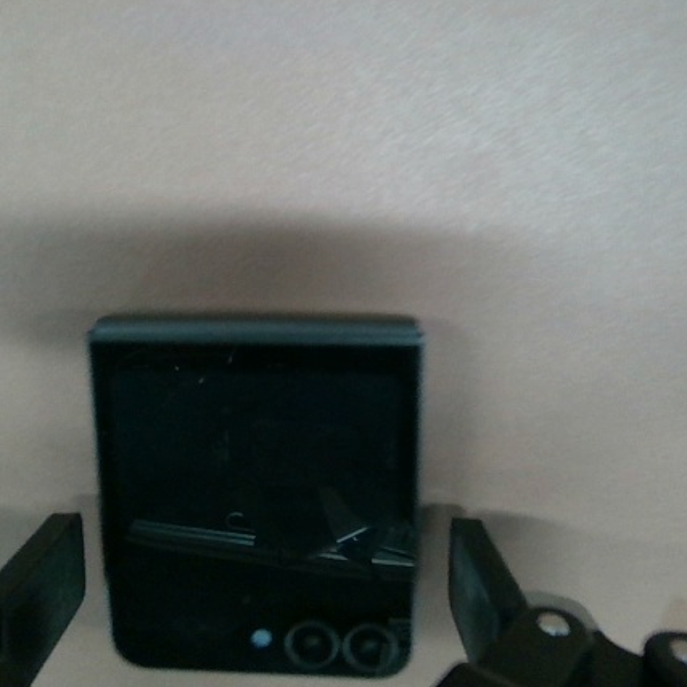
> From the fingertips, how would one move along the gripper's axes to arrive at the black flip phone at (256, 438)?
left by 0.001 metres, up by 0.035 metres and back by 0.028 metres
